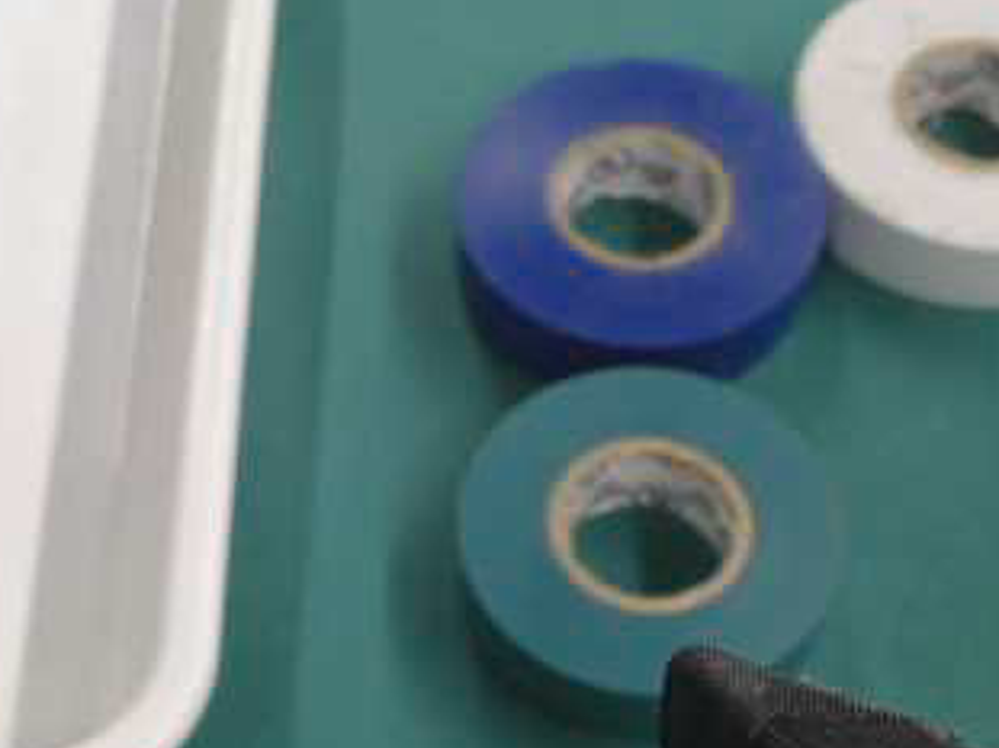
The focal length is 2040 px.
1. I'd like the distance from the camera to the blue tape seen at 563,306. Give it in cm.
39.9 cm
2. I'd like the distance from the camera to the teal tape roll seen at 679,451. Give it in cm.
38.3 cm
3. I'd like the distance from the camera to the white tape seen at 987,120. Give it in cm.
44.0 cm
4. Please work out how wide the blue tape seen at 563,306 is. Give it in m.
0.073 m
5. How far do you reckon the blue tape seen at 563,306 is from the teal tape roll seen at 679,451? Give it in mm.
39 mm
